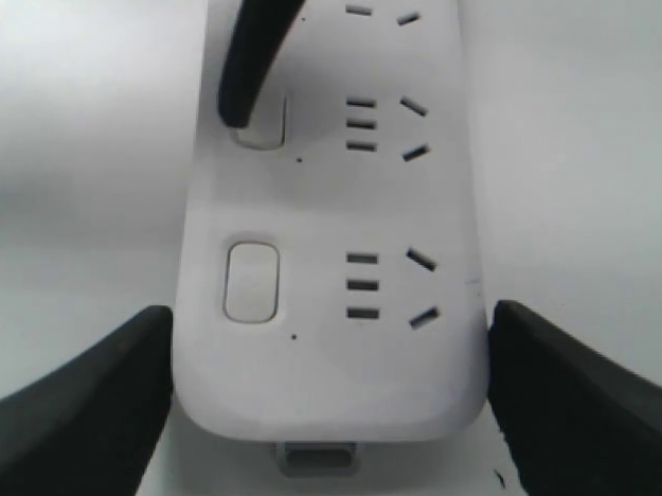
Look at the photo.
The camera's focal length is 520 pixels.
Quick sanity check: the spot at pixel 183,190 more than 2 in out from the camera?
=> yes
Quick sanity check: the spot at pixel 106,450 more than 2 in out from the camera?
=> yes
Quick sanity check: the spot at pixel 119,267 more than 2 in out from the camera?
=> yes
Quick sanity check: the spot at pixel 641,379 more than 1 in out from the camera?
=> yes
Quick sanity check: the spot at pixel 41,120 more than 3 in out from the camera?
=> yes
